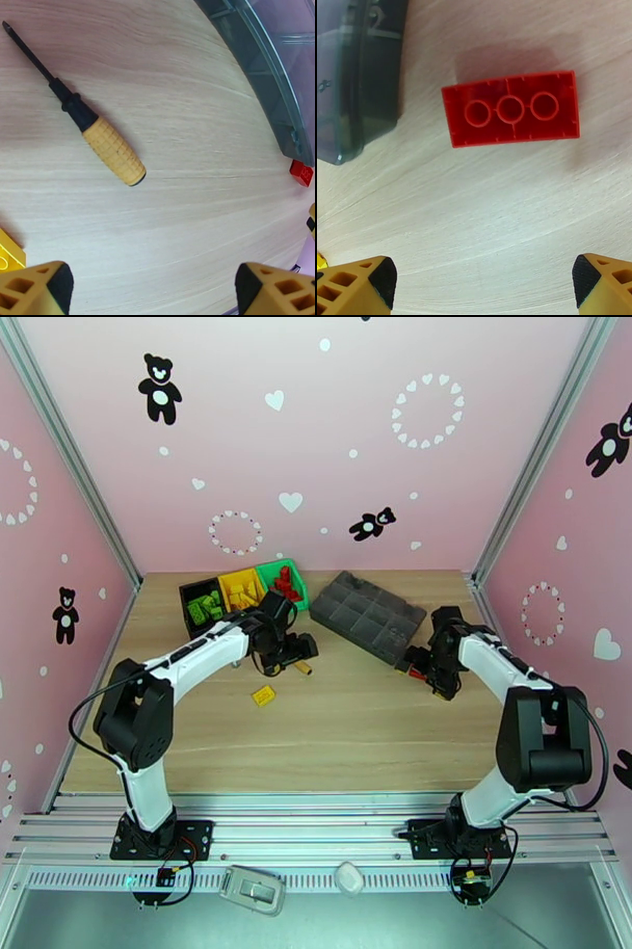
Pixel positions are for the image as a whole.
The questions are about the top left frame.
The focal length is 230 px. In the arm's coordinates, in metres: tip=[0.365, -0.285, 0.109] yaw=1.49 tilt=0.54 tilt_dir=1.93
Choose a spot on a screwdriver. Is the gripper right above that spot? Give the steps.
Screwdriver: at (97, 132)
Going straight down, the gripper lands at: (95, 198)
Offset right in the image ≈ 0.000 m
Offset up in the image ≈ 0.054 m
Image right, in the arm's axes = (cos(yaw), sin(yaw)) = (cos(1.49), sin(1.49)) = (0.081, 0.997)
Image up, in the arm's axes = (-sin(yaw), cos(yaw)) = (-0.997, 0.081)
Move = offset right × image right + offset up × image up = 0.000 × (0.081, 0.997) + 0.054 × (-0.997, 0.081) = (-0.054, 0.004) m
New position = tip + move = (0.365, -0.285) + (-0.054, 0.004) = (0.311, -0.281) m
Length of the move = √((-0.054)² + 0.004²) = 0.054 m
Lined up (within 0.02 m)? 0.054 ≥ 0.02, so no
